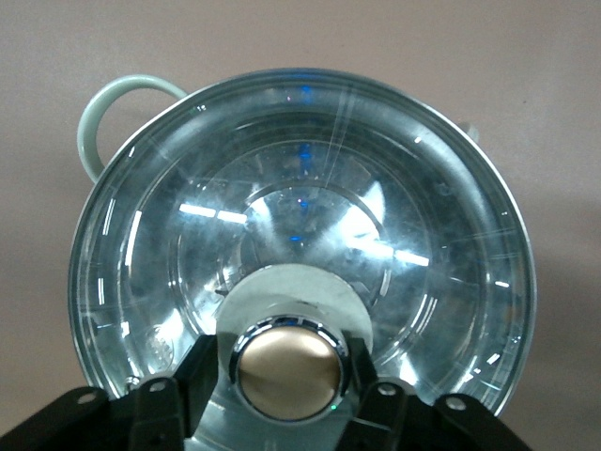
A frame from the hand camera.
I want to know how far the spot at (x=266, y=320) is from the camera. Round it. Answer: 0.13 m
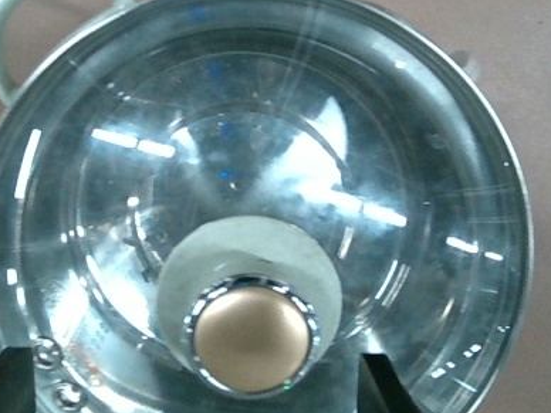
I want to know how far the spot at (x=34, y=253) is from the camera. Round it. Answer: 0.25 m
